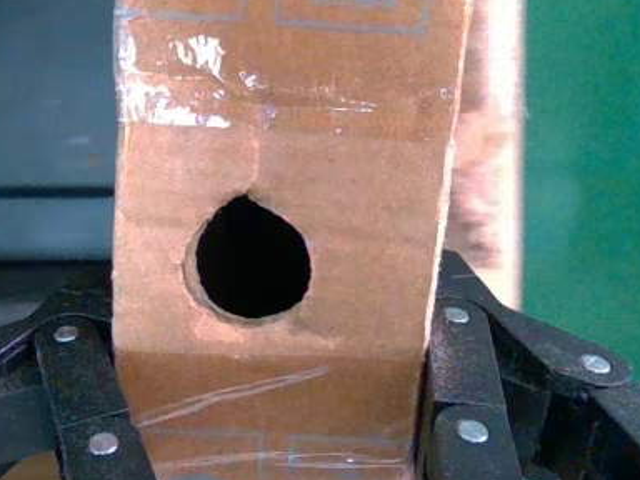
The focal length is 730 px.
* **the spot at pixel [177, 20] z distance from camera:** 0.097 m
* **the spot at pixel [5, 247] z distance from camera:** 0.391 m
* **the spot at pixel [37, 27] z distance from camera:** 0.374 m
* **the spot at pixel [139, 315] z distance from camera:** 0.109 m
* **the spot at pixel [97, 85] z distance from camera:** 0.385 m
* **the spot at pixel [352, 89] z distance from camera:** 0.101 m
